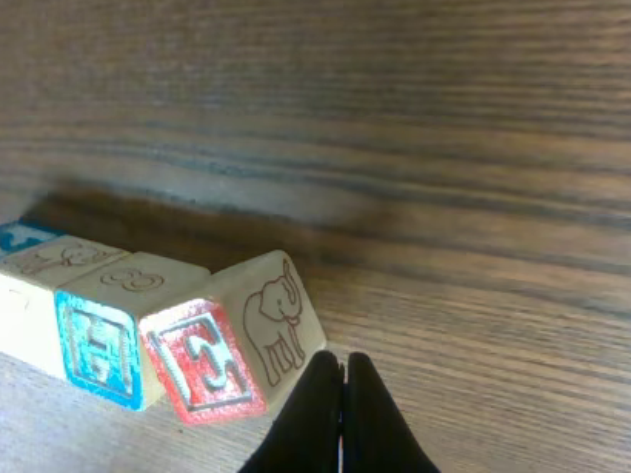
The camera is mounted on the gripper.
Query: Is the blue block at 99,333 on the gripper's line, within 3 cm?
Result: no
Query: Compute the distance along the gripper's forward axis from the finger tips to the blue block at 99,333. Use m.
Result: 0.030 m
